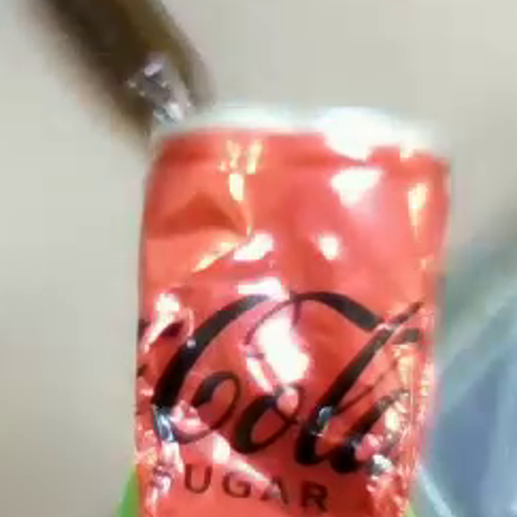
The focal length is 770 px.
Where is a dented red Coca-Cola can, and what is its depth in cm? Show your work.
Location: (290, 226)
Opposite edges: (136, 425), (420, 448)
Apparent size = √((420 − 136)² + (448 − 425)²) = 285 px
Real size ≈ 4.4 cm
Distance = focal length × real size ÷ apparent size = 770 × 4.4 ÷ 285 = 11.9 cm
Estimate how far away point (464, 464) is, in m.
0.467
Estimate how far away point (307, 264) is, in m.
0.109
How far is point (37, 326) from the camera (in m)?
0.415
